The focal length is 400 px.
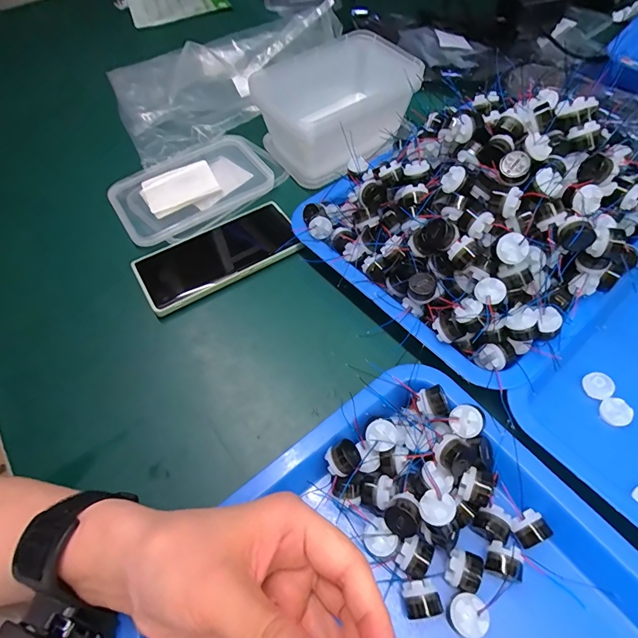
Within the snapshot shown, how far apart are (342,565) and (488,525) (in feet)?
0.423

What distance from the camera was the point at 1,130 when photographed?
0.760 metres

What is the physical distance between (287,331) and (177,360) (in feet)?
0.335

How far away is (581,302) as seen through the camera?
0.322 meters

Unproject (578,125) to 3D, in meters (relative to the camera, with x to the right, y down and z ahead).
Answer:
(0.199, -0.149, 0.307)

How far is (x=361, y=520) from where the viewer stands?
10.40 inches

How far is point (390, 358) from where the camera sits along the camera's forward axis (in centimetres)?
32.6

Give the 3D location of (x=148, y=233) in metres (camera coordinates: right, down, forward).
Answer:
(-0.176, -0.087, 0.410)

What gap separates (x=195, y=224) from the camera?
1.402ft

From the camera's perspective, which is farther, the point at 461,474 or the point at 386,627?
the point at 461,474

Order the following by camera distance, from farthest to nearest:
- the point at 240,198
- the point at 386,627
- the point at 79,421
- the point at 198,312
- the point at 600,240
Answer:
the point at 240,198 > the point at 198,312 > the point at 79,421 > the point at 600,240 > the point at 386,627

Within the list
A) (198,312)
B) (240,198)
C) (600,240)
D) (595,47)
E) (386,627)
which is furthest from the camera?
(595,47)

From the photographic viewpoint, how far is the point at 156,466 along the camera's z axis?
0.988ft

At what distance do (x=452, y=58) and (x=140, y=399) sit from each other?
620mm

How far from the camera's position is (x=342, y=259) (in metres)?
0.355

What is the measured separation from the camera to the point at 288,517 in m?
0.187

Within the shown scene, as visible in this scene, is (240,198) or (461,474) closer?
(461,474)

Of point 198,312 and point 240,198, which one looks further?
point 240,198

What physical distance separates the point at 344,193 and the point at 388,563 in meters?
0.333

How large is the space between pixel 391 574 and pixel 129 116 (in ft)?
1.829

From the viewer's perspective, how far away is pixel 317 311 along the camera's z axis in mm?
370

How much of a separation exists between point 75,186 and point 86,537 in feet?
3.600

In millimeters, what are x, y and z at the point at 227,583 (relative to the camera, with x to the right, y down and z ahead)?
(-37, 106, 160)
